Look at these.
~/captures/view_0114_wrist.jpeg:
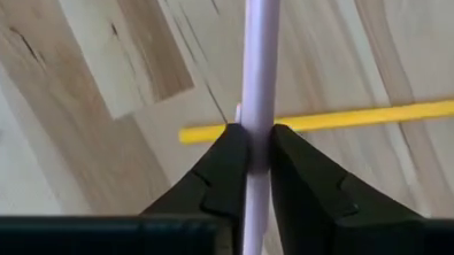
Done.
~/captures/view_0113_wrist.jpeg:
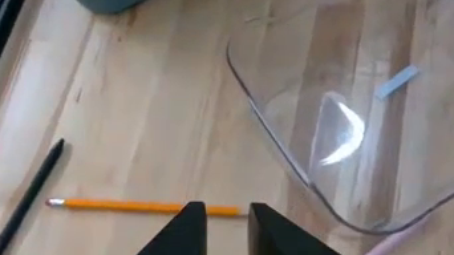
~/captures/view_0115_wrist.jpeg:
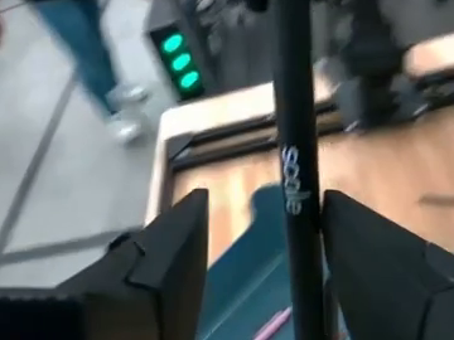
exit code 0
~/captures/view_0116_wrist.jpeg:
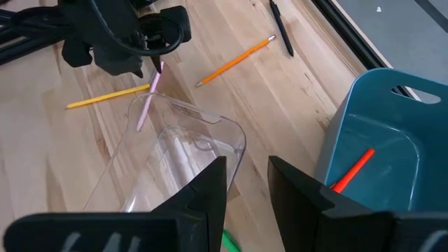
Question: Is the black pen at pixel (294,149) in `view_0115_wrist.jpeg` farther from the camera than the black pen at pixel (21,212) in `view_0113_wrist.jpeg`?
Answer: No.

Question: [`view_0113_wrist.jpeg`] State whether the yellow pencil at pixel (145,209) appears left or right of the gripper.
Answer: Left.

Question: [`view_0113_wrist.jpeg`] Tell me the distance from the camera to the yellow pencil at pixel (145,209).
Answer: Approximately 37.7 cm.

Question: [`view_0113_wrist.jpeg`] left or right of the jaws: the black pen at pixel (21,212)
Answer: Left.

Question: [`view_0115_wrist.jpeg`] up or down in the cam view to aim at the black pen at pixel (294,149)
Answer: Up.

